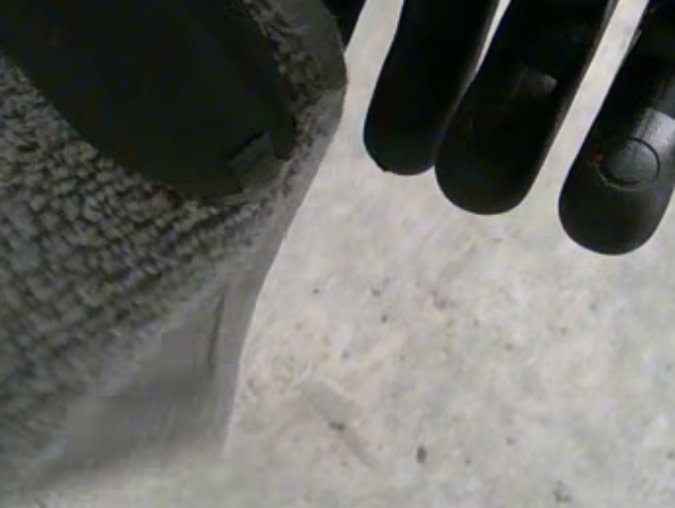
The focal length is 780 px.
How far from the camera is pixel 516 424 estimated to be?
57.1 centimetres

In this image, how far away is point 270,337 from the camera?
0.556m

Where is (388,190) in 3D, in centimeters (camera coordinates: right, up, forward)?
(4.1, 5.0, 60.6)

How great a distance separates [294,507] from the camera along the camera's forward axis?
0.526 m

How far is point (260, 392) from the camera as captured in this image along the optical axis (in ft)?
1.784

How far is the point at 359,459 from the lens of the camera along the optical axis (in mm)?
543

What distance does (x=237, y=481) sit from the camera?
1.721 ft

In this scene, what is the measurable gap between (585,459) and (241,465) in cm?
25.3

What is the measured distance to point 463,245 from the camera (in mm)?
604

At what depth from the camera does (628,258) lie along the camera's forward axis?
62.9 centimetres

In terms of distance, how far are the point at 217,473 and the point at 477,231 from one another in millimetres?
266

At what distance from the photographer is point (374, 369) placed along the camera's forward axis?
56.3 centimetres

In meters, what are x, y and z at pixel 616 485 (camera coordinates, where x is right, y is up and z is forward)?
(0.208, -0.172, 0.571)

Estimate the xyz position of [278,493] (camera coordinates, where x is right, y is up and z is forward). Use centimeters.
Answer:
(-3.9, -16.0, 52.6)

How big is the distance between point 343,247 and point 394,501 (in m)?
0.185
